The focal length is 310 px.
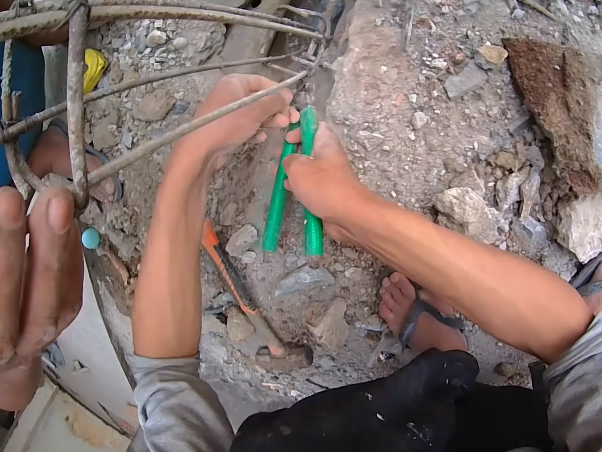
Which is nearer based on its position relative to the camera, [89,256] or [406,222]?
[406,222]

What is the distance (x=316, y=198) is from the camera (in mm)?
268

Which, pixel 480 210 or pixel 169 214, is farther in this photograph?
pixel 480 210

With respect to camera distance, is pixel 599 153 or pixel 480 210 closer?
pixel 599 153

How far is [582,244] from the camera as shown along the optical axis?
26.3 cm

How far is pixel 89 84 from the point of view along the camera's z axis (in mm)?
447

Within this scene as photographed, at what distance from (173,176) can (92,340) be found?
4.942 ft

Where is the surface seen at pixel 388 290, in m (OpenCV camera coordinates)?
(0.123, 0.091, 0.419)

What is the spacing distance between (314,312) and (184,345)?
0.249 m

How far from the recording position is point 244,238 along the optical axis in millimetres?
498

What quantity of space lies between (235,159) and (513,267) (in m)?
0.472

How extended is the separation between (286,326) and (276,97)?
17.04 inches

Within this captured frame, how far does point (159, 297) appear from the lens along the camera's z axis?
0.280 meters

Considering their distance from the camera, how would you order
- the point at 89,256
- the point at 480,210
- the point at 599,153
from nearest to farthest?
1. the point at 599,153
2. the point at 480,210
3. the point at 89,256

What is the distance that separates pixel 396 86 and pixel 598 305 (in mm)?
411

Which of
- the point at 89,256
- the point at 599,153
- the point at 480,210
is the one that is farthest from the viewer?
the point at 89,256

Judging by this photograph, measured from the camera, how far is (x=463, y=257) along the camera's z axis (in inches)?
8.87

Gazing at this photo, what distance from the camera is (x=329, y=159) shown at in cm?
27.5

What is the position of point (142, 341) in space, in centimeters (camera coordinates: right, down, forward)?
(-17.2, 12.0, 28.4)

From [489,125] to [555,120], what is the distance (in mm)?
84

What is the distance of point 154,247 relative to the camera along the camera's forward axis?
0.904 ft

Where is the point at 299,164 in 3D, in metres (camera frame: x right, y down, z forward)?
(-0.001, -0.055, 0.279)

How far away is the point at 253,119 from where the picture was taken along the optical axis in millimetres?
295
